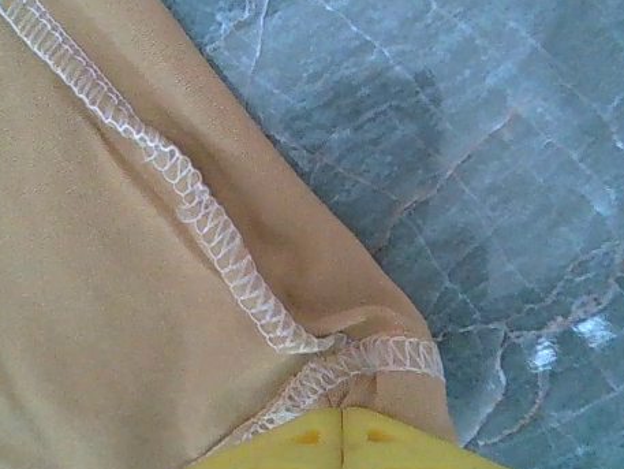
The z-distance from the camera to the surface at (594, 30) is 9.3 cm.
The 3D distance between the surface at (458, 356) and the surface at (448, 85) comes to 5.3 cm.
The direct distance between the surface at (594, 30) and the surface at (527, 423) works out to 7.7 cm.
